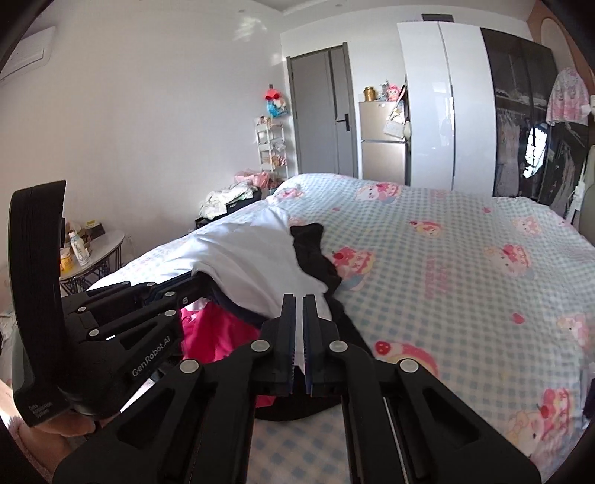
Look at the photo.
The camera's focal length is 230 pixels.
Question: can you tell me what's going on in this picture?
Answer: a black gripper is reaching over a bed with a checked, cartoon-print cover and a small pile of clothes, with a door and wardrobe in the background.

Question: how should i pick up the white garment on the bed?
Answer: pinch a loose fold of the fabric and lift it slowly so it doesn't drag the other clothes along.

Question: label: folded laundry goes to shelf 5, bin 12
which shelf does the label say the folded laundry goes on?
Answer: shelf 5

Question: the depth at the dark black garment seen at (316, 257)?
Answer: 1.7 ft

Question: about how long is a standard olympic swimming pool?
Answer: 50 metres

